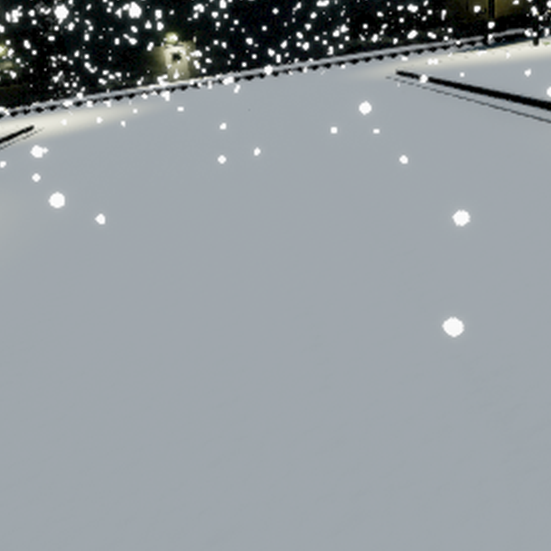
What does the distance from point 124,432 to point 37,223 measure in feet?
23.2

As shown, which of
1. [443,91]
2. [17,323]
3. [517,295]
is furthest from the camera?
[443,91]

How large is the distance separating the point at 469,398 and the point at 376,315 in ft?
4.67

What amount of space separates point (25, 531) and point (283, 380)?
2.01m

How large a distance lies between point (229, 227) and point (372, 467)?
541 cm

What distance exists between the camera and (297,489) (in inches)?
147

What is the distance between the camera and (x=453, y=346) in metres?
5.06

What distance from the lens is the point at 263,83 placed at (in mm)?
33054

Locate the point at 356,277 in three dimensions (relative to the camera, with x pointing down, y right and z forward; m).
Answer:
(-0.01, 0.78, 6.57)

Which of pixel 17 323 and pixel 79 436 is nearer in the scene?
pixel 79 436

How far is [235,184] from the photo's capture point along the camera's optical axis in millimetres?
11290

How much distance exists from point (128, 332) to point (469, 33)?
4420 cm

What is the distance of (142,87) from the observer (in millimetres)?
41841

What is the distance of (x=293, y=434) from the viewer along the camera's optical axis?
4219 millimetres

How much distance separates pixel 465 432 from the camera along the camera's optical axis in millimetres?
4054

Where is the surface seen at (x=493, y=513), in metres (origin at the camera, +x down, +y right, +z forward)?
(1.16, 1.06, 3.45)

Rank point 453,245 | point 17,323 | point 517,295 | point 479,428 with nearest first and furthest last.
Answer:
point 479,428, point 517,295, point 17,323, point 453,245

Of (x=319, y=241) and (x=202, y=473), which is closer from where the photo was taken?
(x=202, y=473)

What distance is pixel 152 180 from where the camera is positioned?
41.5 feet

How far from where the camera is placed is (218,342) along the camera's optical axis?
5.55 metres

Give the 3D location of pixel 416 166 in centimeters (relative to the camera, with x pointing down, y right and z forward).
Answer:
(-183, 228, 1077)

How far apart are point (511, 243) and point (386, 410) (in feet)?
10.9

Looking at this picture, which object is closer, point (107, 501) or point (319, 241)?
point (107, 501)
